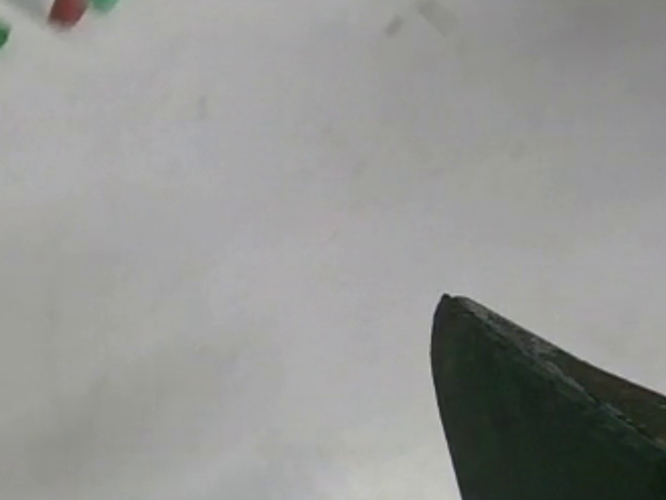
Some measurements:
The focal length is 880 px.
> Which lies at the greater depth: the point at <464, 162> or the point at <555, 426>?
The point at <464, 162>
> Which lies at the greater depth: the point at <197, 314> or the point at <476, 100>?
The point at <476, 100>
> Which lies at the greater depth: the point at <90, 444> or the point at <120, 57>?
The point at <120, 57>
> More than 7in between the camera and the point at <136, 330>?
Yes
